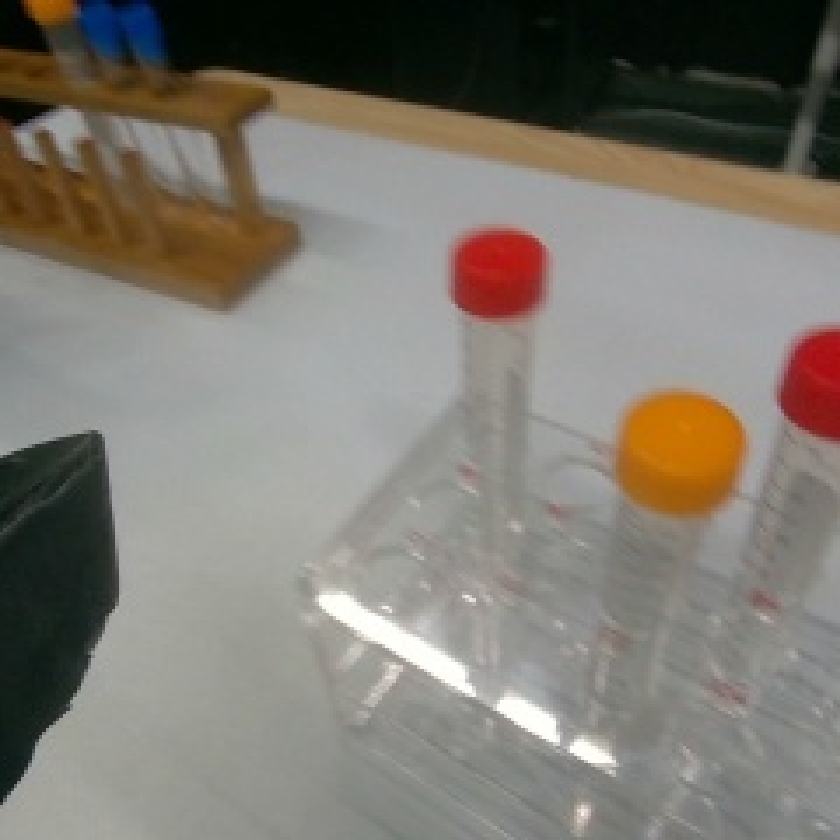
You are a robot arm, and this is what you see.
Left or right: which way does the wooden rack seen at [152, 246] travel to reach the orange cap seen at [680, 446] in this shot?
Answer: Right.
The orange cap seen at [680, 446] is fixed in place. Closer to the camera or farther from it: which way does the wooden rack seen at [152, 246] have to go to reach it?
Answer: Closer.
Picture-wise, is the orange cap seen at [680, 446] up or down from the wooden rack seen at [152, 246]?
Answer: Down.
Compared with 2 inches, is the orange cap seen at [680, 446] narrower? Answer yes or no.
Answer: Yes.
